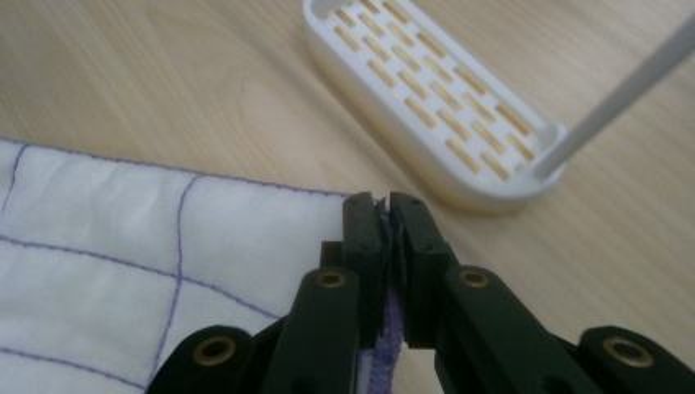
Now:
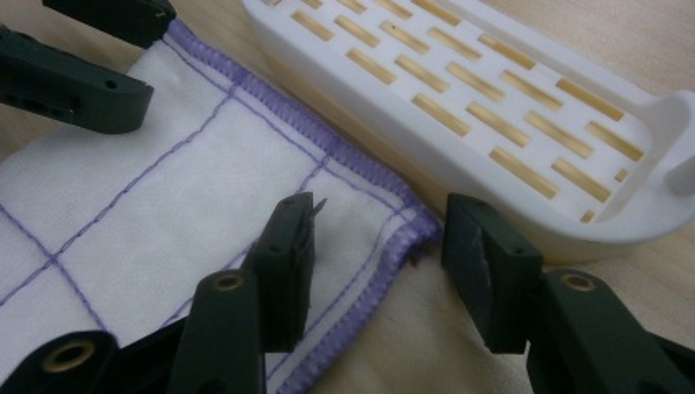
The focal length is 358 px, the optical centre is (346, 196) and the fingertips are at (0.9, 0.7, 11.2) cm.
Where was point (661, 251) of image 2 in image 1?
[529, 212]
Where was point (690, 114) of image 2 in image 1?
[557, 136]
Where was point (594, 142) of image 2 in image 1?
[508, 146]
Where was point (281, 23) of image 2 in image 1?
[326, 33]
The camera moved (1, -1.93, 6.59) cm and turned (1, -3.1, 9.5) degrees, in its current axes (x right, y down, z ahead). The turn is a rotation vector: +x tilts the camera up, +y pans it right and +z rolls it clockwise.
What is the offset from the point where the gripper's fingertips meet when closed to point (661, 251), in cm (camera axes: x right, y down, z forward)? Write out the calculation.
Match in image 1: (529, 212)
Lens distortion: small
Without the rotation = (529, 212) rotated by (-1, 3.1, -9.5) degrees = (555, 186)
Parallax in x = 555 - 661 = -106 px
Pixels from centre = 555 - 346 = 209 px
Depth = (focal length · move right - pixels from centre · move ahead) / parallax = (358 · 1 - 209 · 6.59) / (-106) = (358 - 1377.31) / (-106) = -1019.31 / (-106) = 9.6 cm
Right of the camera = (x - centre x) · depth / focal length = (661 - 346) · 9.6 / 358 = 8.4 cm
Down from the camera = (y - centre y) · depth / focal length = (251 - 196) · 9.6 / 358 = 1.5 cm
Offset = (right, down, depth) - fingertips = (8.4, 1.5, 9.6) - (0.9, 0.7, 11.2) = (7.5, 0.8, -1.6) cm
Is that point where the fingertips would close? no
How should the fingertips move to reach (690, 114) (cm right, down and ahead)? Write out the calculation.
Match in image 1: (557, 136)
Lens distortion: small
Without the rotation = (557, 136) rotated by (-1, 3.1, -9.5) degrees = (570, 104)
Parallax in x = 570 - 690 = -120 px
Pixels from centre = 570 - 346 = 224 px
Depth = (focal length · move right - pixels from centre · move ahead) / parallax = (358 · 1 - 224 · 6.59) / (-120) = (358 - 1476.16) / (-120) = -1118.16 / (-120) = 9.3 cm
Right of the camera = (x - centre x) · depth / focal length = (690 - 346) · 9.3 / 358 = 8.9 cm
Down from the camera = (y - centre y) · depth / focal length = (114 - 196) · 9.3 / 358 = -2.1 cm
Offset = (right, down, depth) - fingertips = (8.9, -2.1, 9.3) - (0.9, 0.7, 11.2) = (8.0, -2.8, -1.9) cm
Is that point where the fingertips would close? no
